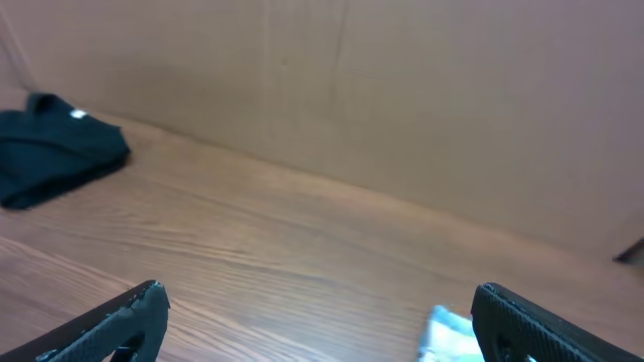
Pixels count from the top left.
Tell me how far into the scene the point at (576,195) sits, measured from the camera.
Estimated at 0.628 metres.
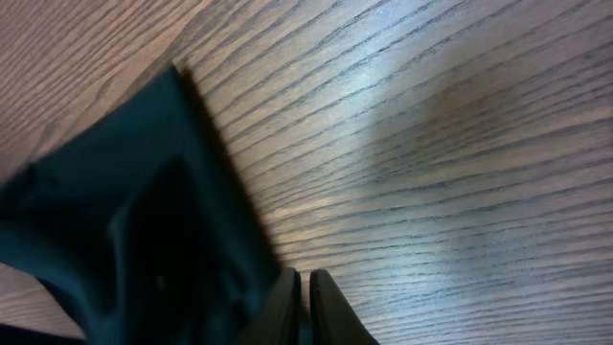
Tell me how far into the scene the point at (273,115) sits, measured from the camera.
Estimated at 0.173 metres.
